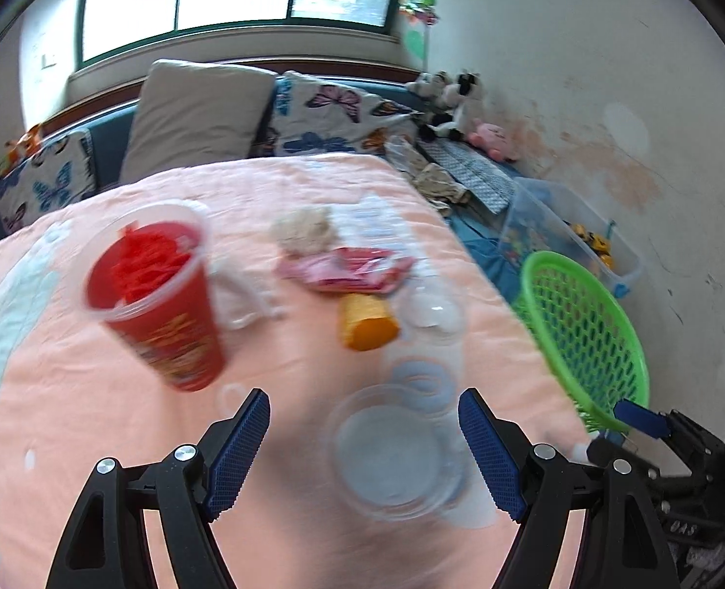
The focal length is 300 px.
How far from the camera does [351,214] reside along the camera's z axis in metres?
0.367

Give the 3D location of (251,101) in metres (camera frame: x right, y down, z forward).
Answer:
(-0.388, -0.688, 0.851)

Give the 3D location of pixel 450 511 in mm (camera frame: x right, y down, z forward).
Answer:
(60, 144, 158)

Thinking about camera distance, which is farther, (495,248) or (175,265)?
(495,248)

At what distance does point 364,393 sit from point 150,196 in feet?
1.322

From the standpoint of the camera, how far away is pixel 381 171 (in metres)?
0.462

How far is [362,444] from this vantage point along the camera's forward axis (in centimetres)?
18.4

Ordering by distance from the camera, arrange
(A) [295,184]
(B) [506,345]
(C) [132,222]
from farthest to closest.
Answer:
(A) [295,184]
(B) [506,345]
(C) [132,222]

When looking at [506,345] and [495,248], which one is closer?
[506,345]

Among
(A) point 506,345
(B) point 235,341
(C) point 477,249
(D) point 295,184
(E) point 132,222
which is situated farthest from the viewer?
(C) point 477,249

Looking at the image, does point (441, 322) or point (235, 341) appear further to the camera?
point (441, 322)

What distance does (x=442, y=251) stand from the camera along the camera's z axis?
34.1 cm

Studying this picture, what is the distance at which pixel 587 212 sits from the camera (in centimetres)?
78.3

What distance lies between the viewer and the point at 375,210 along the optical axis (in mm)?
382

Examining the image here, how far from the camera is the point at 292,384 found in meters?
0.206

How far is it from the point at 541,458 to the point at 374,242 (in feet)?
0.960

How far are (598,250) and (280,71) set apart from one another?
146.8 cm

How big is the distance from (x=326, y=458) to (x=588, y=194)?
109.1cm

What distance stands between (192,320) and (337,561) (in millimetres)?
165

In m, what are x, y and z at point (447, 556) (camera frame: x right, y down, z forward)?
(0.056, 0.169, 0.134)

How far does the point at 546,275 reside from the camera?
387 millimetres

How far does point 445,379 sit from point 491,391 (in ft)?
0.139

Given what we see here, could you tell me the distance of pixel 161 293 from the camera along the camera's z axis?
107mm
